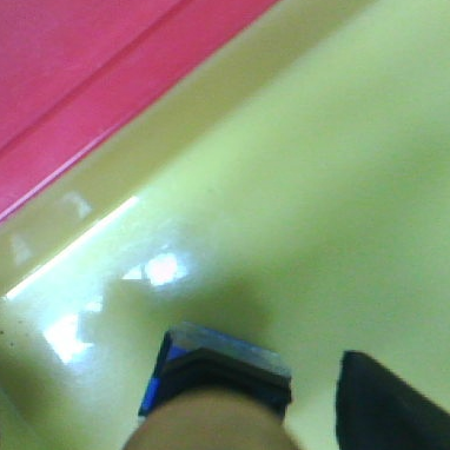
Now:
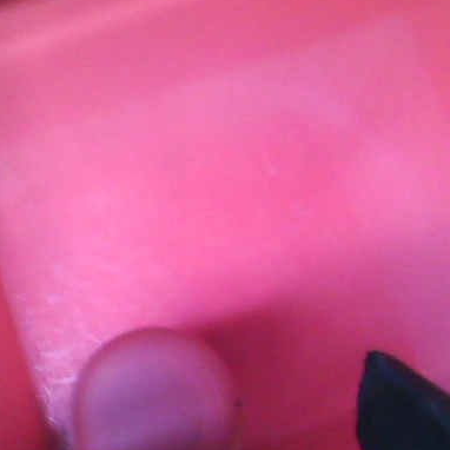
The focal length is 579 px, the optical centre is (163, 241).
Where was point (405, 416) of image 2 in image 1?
on the gripper
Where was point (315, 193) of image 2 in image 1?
out of view
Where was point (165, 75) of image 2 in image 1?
out of view
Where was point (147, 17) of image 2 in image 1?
out of view
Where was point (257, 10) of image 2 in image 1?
out of view
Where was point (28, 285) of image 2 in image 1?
out of view
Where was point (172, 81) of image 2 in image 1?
out of view
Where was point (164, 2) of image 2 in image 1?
out of view
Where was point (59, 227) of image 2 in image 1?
out of view
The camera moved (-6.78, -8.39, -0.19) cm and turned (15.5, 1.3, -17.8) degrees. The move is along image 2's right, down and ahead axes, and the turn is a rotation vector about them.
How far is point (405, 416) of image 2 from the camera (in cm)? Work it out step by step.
In image 1: it moves with the camera, so can't triangulate
Depth by eye ≈ 9.6 cm
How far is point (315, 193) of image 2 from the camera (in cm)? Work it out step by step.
In image 1: out of view, so can't triangulate
Depth by eye ≈ 21.4 cm
